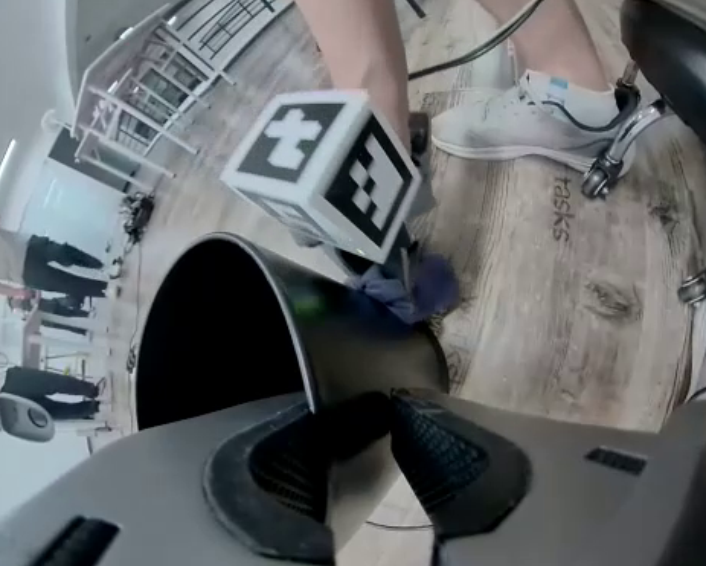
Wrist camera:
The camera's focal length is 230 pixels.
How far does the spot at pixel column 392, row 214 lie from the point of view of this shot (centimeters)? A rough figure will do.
~13 cm
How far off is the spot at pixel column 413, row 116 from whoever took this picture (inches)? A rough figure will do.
~7 in
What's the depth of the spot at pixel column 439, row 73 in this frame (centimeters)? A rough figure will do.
~39 cm
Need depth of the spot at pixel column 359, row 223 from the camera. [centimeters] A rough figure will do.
~11 cm
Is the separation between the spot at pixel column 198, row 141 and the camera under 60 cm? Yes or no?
no
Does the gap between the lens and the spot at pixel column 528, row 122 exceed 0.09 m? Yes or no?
yes
